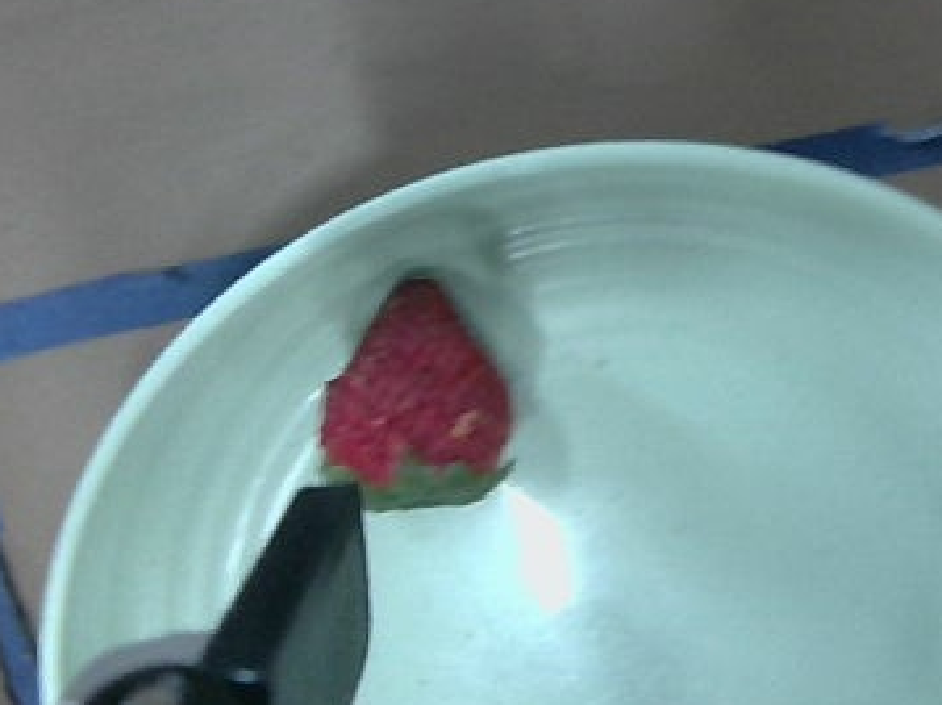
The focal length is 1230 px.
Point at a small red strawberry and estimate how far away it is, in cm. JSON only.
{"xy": [417, 424], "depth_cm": 19.1}
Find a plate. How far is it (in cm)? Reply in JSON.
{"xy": [772, 593], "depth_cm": 22.6}
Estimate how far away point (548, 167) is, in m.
0.182
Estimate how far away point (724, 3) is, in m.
0.200
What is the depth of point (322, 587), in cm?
12.5
